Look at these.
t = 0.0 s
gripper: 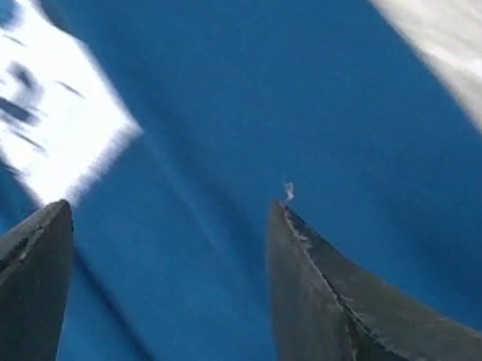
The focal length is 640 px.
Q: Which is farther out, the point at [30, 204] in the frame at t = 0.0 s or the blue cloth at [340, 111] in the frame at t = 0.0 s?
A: The point at [30, 204] in the frame at t = 0.0 s
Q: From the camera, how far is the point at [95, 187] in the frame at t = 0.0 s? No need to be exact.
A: Approximately 26 cm
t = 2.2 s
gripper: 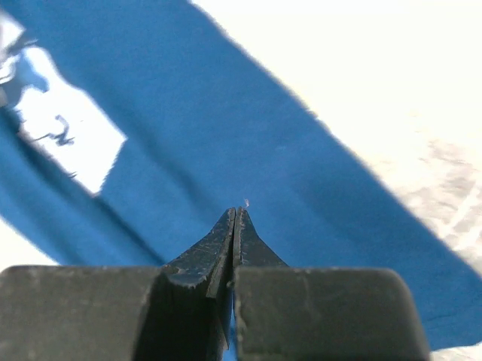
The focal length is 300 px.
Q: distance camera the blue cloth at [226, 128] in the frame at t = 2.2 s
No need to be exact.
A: Approximately 19 cm
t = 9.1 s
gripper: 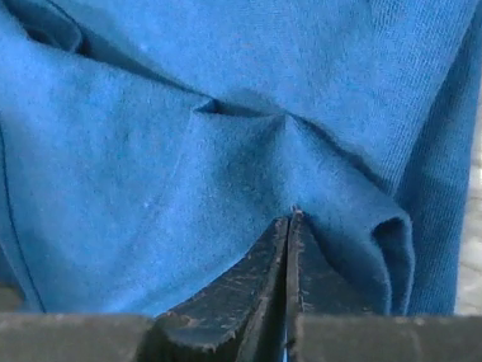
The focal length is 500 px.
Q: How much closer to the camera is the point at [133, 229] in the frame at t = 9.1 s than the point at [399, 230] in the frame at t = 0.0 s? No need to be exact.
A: 4 cm
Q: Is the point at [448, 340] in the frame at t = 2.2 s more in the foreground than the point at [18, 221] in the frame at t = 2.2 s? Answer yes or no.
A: Yes
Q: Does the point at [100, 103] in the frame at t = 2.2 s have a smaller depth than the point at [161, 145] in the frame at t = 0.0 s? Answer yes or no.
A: Yes
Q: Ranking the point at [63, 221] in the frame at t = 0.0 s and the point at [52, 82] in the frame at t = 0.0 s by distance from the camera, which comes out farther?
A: The point at [52, 82] in the frame at t = 0.0 s
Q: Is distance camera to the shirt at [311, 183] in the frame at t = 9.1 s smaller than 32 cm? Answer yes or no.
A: Yes
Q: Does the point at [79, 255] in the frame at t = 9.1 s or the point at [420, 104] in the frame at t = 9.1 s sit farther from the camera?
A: The point at [79, 255] in the frame at t = 9.1 s
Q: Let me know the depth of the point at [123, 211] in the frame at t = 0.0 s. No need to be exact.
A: Approximately 26 cm
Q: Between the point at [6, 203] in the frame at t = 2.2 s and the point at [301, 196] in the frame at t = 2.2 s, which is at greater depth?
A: The point at [6, 203] in the frame at t = 2.2 s
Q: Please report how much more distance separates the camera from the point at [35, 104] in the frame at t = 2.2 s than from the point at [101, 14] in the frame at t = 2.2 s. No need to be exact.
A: Approximately 3 cm
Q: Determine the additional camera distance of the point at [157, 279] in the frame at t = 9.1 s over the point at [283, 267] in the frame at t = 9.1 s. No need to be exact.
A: Approximately 9 cm
